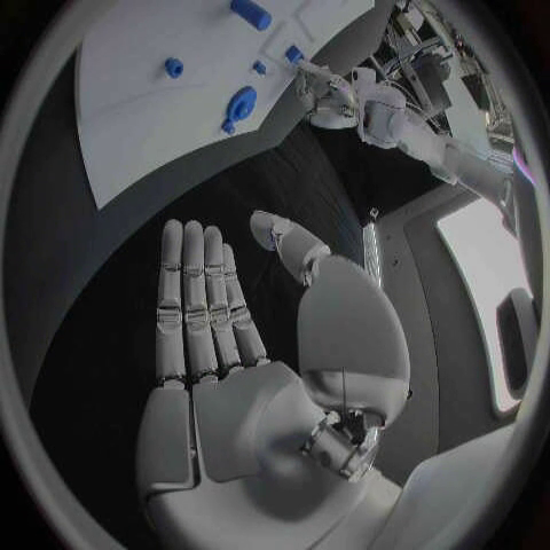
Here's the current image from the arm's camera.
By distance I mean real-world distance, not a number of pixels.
1. How far would I have to move to get from the spot at 147,187 to the spot at 157,140 in a straight line?
9.6 centimetres.
2. Work out how much farther the spot at 178,171 lies from the camera than the spot at 209,108 does.
8.8 centimetres.
3. What's the camera depth reading for the spot at 171,130?
14.5 centimetres.
